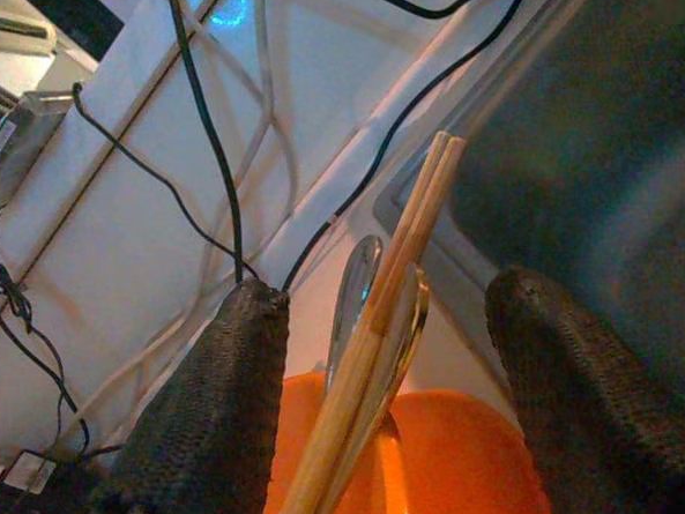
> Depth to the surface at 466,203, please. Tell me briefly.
I'd say 320 millimeters.
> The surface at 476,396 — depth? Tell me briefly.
Maybe 182 millimeters.
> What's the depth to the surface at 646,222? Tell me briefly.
Approximately 359 millimeters.
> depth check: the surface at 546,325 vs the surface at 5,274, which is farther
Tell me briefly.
I think the surface at 5,274.
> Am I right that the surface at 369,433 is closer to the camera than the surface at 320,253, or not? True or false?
True
